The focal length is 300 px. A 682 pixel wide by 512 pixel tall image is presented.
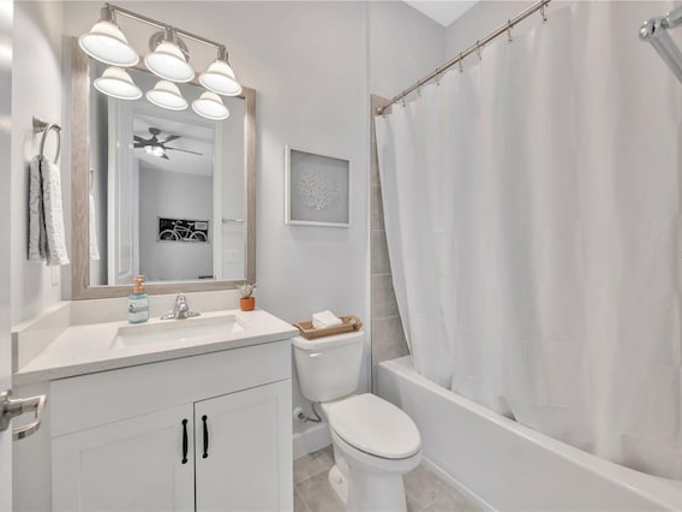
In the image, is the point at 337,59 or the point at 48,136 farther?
the point at 337,59

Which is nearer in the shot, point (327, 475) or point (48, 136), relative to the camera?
point (48, 136)

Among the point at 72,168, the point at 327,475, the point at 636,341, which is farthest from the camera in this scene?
the point at 327,475

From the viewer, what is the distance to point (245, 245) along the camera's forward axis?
1.53 meters

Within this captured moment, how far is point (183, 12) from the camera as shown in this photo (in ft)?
4.55

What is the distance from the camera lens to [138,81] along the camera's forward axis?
1.31 metres

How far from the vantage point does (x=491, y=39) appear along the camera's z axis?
4.30 ft

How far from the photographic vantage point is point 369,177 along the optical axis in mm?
1946

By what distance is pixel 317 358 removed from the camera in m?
1.47

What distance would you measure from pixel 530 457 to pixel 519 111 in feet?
4.46

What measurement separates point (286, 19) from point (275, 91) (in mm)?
415

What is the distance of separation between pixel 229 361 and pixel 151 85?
1230mm

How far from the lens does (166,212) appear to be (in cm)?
137

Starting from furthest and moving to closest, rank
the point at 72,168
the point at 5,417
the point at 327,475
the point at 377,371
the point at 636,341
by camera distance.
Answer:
1. the point at 377,371
2. the point at 327,475
3. the point at 72,168
4. the point at 636,341
5. the point at 5,417

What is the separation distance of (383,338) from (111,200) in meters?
1.61

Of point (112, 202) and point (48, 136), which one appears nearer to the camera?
point (48, 136)

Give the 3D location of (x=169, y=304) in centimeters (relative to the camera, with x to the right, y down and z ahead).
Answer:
(-77, 22, 135)

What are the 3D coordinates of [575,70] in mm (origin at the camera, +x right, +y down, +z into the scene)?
(836, -661, 1095)

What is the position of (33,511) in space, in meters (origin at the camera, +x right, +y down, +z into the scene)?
(-0.80, 0.66, 0.78)

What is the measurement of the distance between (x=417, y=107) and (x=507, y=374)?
4.63 feet

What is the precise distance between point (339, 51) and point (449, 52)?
1.01 meters

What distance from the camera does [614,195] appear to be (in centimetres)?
100

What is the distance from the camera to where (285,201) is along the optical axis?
1.65 m
